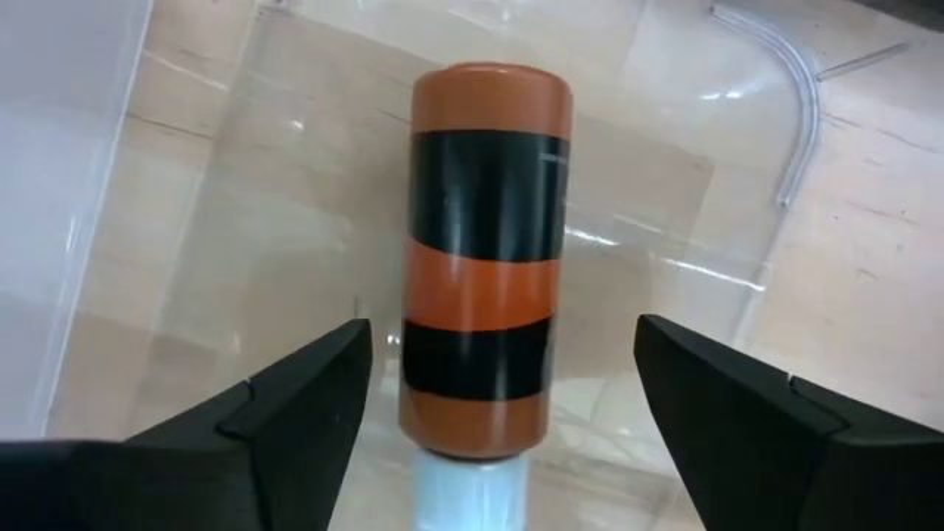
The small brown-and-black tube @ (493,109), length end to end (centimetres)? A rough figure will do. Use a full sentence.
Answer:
The object referred to as the small brown-and-black tube @ (493,109) is roughly 7 cm long.
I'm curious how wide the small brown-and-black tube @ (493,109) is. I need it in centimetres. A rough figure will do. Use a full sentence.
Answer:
The physical width of the small brown-and-black tube @ (493,109) comes out to 3 cm.
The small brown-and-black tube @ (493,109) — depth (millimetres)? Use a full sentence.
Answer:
From where the picture was taken, the small brown-and-black tube @ (493,109) is about 88 mm away.
